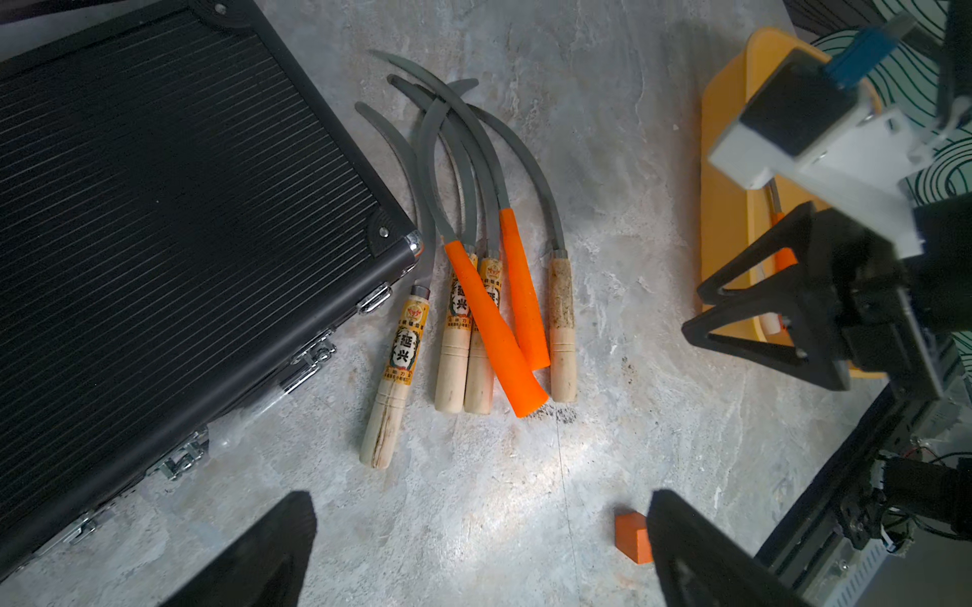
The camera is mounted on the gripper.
Check which is nearer my gripper tips — the black ribbed case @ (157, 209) or the small orange cube. Answer in a sentence.
The black ribbed case is the closer one.

